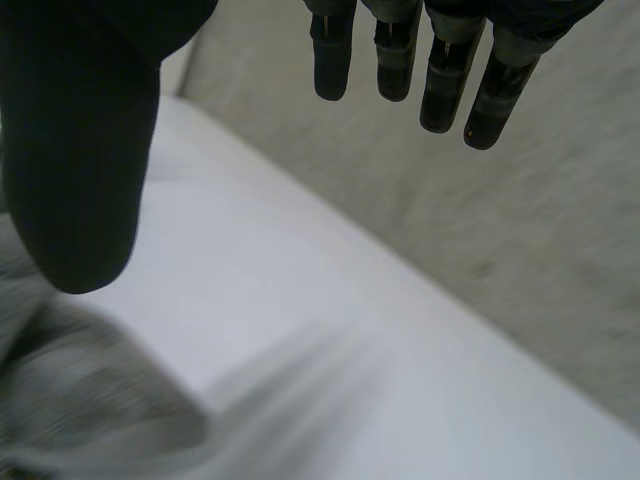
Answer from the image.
(1) From where this photo was taken, how far away is the spot at (462, 228)? [centimetres]
Solution: Approx. 66.0 centimetres
(2) how far is the spot at (527, 313) from the spot at (623, 265) in real life
[centimetres]
Solution: Approx. 14.8 centimetres
(3) For this image, determine the depth of the spot at (198, 103). [centimetres]
Solution: Approx. 92.6 centimetres
